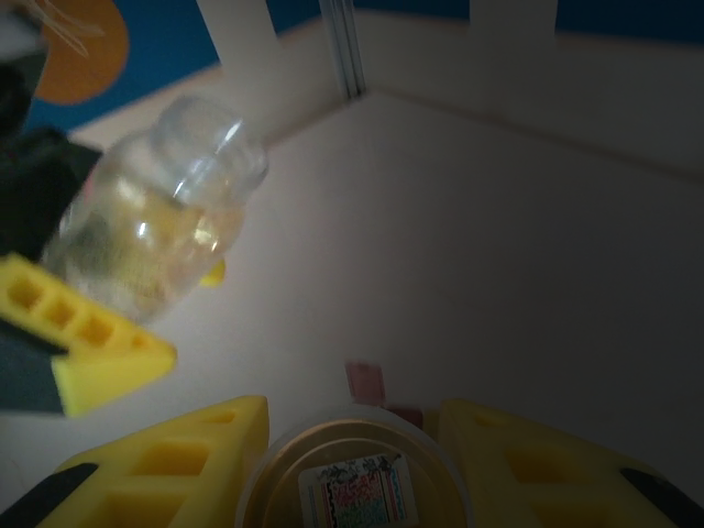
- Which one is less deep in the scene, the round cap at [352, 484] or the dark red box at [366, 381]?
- Going with the round cap.
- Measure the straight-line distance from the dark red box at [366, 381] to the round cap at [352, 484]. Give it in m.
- roughly 0.253 m
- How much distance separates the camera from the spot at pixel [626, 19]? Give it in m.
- Around 0.446 m.
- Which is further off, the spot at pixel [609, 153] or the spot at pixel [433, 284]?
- The spot at pixel [609, 153] is the more distant one.
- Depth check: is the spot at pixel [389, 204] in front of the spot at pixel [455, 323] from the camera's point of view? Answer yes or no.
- no
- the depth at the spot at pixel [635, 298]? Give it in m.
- Approximately 0.378 m.
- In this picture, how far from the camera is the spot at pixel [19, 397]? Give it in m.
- Approximately 0.143 m.
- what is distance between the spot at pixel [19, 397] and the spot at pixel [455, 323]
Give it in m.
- It's about 0.329 m.
